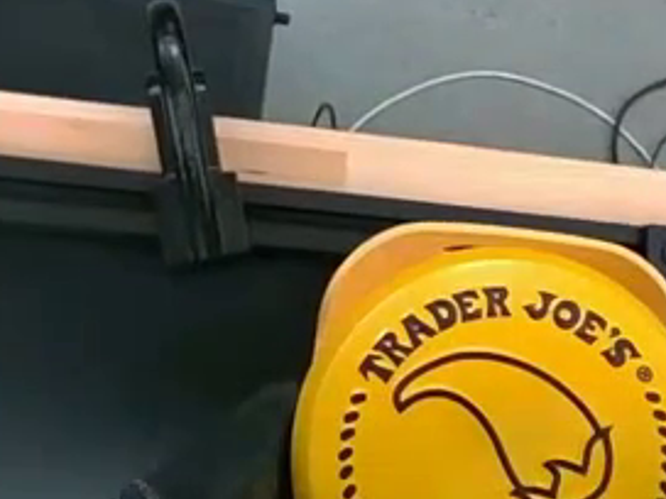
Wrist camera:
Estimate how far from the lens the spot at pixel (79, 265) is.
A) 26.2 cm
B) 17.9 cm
A
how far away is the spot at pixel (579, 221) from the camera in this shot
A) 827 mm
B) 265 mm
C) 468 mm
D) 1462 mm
B
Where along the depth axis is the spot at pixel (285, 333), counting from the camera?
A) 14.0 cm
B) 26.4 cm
B
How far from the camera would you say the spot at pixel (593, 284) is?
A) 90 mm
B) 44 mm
A
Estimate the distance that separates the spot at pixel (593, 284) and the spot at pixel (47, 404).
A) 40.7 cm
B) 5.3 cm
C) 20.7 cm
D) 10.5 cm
C
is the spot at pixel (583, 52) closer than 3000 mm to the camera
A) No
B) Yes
B
